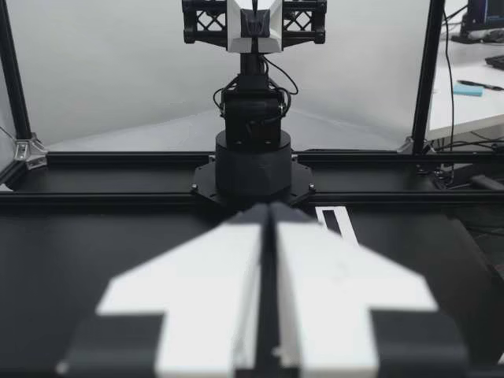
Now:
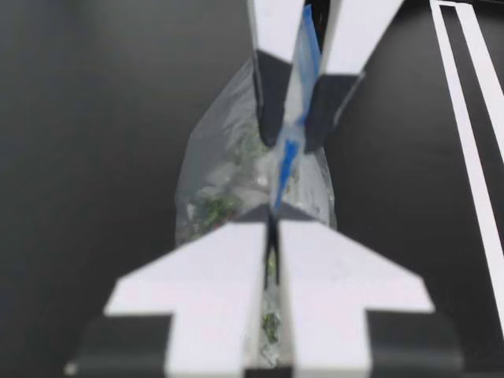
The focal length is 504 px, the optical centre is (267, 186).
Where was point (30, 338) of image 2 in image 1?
out of view
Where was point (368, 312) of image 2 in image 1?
on the gripper
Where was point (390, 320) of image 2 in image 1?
on the gripper
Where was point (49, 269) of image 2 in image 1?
out of view
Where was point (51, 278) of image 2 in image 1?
out of view
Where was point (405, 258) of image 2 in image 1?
out of view
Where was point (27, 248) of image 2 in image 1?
out of view
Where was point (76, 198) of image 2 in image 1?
out of view
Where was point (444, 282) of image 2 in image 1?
out of view
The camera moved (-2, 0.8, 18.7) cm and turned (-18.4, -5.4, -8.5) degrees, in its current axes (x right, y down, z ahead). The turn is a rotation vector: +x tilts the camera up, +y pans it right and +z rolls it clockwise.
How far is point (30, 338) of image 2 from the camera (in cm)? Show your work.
Same point in image 1: out of view, so can't triangulate
Depth ≈ 25.3 cm
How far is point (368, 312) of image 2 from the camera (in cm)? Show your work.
Same point in image 1: it moves with the camera, so can't triangulate
Depth ≈ 6.2 cm
